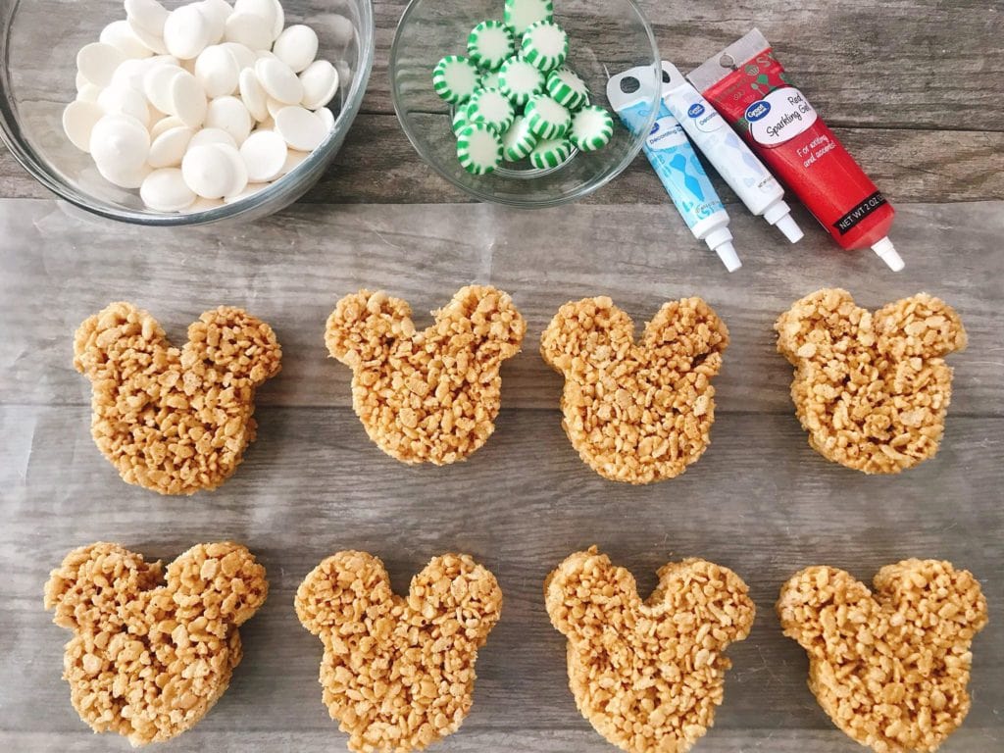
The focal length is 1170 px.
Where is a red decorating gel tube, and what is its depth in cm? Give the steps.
Location: (797, 143)
Edges: (719, 53), (902, 268)
Span in pixels = sqrt((902 - 719)**2 + (268 - 53)**2) = 282 px
Physical span ~ 13.2 cm
Distance = focal length * physical span / span in pixels = 1170 * 13.2 / 282 = 54.8 cm
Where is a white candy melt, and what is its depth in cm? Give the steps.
Location: (121, 149)
Edges: (112, 116), (130, 186)
Span in pixels = sqrt((130 - 112)**2 + (186 - 116)**2) = 72 px
Physical span ~ 3.2 cm
Distance = focal length * physical span / span in pixels = 1170 * 3.2 / 72 = 52.0 cm
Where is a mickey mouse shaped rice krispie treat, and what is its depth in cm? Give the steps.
Location: (174, 393)
Edges: (91, 387), (254, 398)
Span in pixels = sqrt((254 - 91)**2 + (398 - 387)**2) = 163 px
Physical span ~ 7.3 cm
Distance = focal length * physical span / span in pixels = 1170 * 7.3 / 163 = 52.4 cm
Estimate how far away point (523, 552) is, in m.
0.550
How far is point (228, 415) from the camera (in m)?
0.524
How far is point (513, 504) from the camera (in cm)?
55.1
